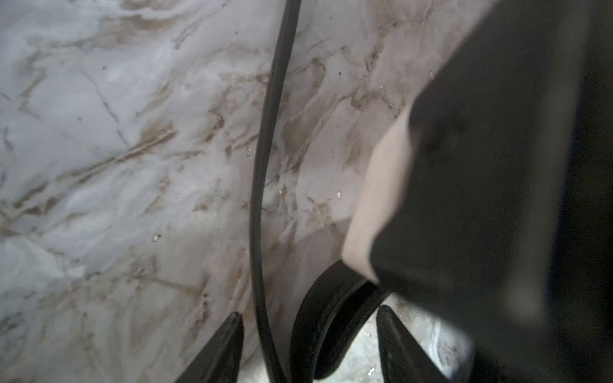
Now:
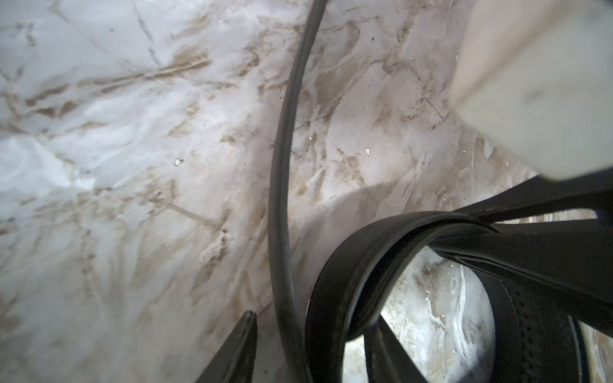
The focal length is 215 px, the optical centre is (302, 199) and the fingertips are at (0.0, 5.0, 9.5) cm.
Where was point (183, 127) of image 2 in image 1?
[157, 203]
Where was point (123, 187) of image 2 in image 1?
[110, 269]
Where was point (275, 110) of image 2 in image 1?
[244, 170]
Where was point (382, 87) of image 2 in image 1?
[352, 125]
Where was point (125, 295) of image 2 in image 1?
[124, 364]
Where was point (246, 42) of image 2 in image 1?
[210, 105]
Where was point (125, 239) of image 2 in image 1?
[118, 316]
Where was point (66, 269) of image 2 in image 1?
[71, 349]
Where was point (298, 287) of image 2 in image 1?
[278, 336]
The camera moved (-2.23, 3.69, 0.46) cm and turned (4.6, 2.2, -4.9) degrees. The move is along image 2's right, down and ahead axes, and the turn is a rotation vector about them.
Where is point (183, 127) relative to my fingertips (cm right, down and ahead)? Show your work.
In image 1: (157, 203)
Lens distortion: small
With the camera's turn undone = (157, 203) rotated by (-4.6, -2.2, 4.9) degrees = (144, 207)
Shift in y = 207 - 127 = 80 px
Pixels from centre = 207 - 199 = 8 px
Depth = (focal length * move down - pixels from centre * move ahead) / shift = (215 * 3.69 - 8 * 0.46) / 80 = (793.35 - 3.68) / 80 = 789.67 / 80 = 9.9 cm
Right of the camera: about -5.5 cm
Down from the camera: about -3.1 cm
Offset = (right, down, depth) - fingertips = (-5.5, -3.1, 9.9) - (0.0, 5.0, 9.5) = (-5.5, -8.1, 0.4) cm
Between the fingers? no
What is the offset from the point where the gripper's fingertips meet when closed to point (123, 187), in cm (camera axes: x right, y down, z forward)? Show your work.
In image 1: (110, 269)
Lens distortion: small
With the camera's turn undone = (110, 269) rotated by (-4.6, -2.2, 4.9) degrees = (82, 273)
Shift in y = 273 - 187 = 86 px
Pixels from centre = 273 - 199 = 74 px
Depth = (focal length * move down - pixels from centre * move ahead) / shift = (215 * 3.69 - 74 * 0.46) / 86 = (793.35 - 34.04) / 86 = 759.31 / 86 = 8.8 cm
Right of the camera = (x - centre x) * depth / focal length = (123 - 302) * 8.8 / 215 = -7.3 cm
Down from the camera = (y - centre y) * depth / focal length = (187 - 199) * 8.8 / 215 = -0.5 cm
Offset = (right, down, depth) - fingertips = (-7.3, -0.5, 8.8) - (0.0, 5.0, 9.5) = (-7.3, -5.5, -0.7) cm
Between the fingers? no
